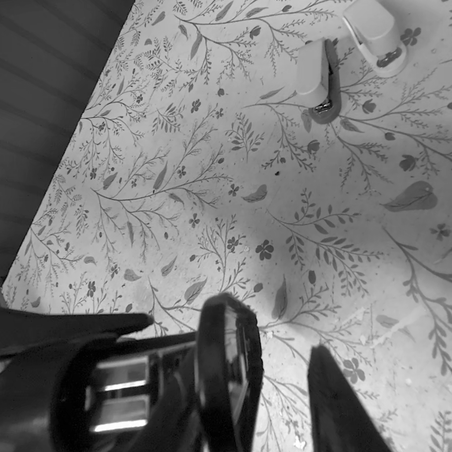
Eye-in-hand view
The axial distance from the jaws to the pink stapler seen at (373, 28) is 0.182 metres.
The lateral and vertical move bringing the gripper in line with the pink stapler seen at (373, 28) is 0.084 metres to the right and 0.084 metres up.
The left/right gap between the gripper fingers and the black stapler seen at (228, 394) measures 0.006 metres to the left.
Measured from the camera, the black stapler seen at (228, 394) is 0.064 metres away.
